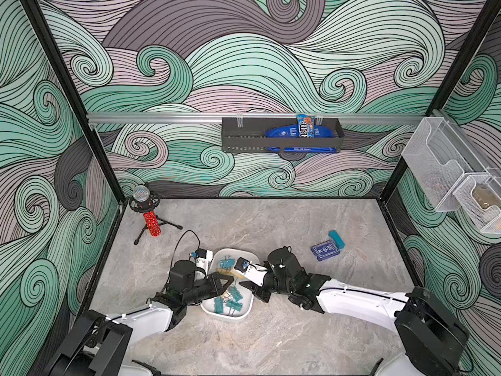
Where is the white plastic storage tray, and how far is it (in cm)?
(237, 301), 92.0 cm
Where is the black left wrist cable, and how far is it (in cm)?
(172, 260), 69.3 cm
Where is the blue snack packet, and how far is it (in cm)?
(305, 123), 92.1 cm
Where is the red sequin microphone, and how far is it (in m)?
(143, 201), 0.877 m
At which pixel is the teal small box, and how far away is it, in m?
(339, 242), 1.068 m
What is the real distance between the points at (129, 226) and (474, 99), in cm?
123.7
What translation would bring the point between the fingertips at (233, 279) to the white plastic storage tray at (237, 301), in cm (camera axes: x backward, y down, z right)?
-5.2, 8.4, 1.3
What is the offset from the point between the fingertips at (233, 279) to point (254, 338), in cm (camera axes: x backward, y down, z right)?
1.6, 17.6, 6.7
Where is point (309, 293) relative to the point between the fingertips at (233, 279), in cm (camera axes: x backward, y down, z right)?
24.2, -2.0, 17.7
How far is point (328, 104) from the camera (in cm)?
94.9
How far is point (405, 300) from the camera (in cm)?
48.3
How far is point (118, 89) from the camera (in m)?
0.919
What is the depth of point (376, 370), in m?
0.663
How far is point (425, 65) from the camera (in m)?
0.852
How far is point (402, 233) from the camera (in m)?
1.151
